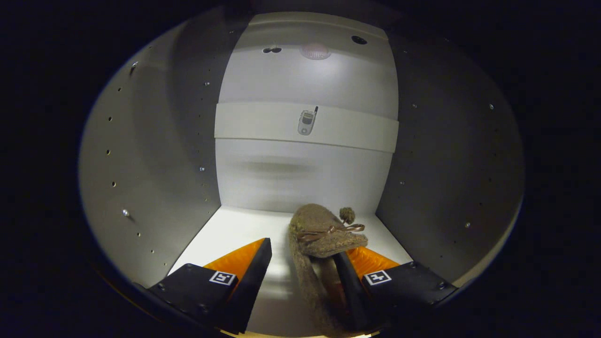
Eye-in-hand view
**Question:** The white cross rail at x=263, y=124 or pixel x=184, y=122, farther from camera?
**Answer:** The white cross rail at x=263, y=124.

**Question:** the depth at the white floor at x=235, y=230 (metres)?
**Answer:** 0.225 m.

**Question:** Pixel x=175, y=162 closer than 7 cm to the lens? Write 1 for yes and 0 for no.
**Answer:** 0

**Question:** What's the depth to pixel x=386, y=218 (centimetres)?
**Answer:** 27.4 cm.

